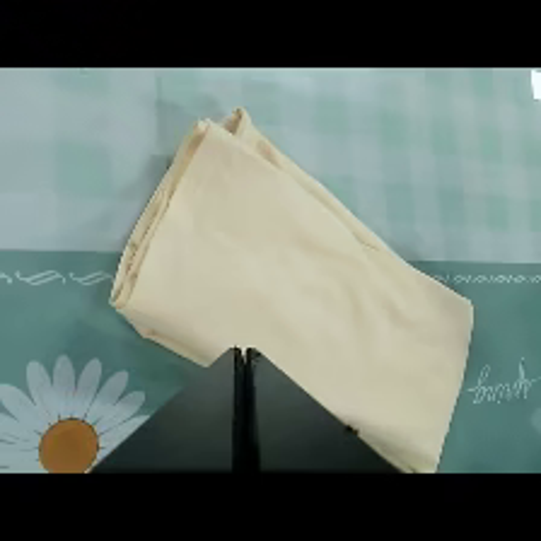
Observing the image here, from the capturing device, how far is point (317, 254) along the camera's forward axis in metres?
0.459

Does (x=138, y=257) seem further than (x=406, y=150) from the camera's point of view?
No

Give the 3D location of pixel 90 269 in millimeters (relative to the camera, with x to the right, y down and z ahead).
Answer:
(-111, -7, 398)

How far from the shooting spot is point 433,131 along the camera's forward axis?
0.607m

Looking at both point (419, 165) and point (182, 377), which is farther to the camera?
point (419, 165)

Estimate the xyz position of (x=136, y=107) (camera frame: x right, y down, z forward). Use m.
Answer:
(-0.087, -0.129, 0.435)

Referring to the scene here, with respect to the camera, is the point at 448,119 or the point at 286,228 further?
the point at 448,119

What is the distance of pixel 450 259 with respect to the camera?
0.591 m

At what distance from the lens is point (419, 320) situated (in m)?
0.507

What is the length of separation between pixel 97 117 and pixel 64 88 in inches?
1.15

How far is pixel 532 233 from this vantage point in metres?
0.671

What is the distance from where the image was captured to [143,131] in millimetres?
435

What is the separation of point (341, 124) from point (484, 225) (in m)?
0.207

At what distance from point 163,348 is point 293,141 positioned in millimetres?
218

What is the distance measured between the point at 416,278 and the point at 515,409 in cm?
21.6

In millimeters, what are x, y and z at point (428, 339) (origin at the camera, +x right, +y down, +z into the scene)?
(155, 52, 510)

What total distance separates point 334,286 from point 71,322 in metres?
0.203

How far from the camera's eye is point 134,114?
17.06 inches

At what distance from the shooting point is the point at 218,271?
41.2cm

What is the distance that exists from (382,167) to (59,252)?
32.1cm

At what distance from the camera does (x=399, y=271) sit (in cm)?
50.3
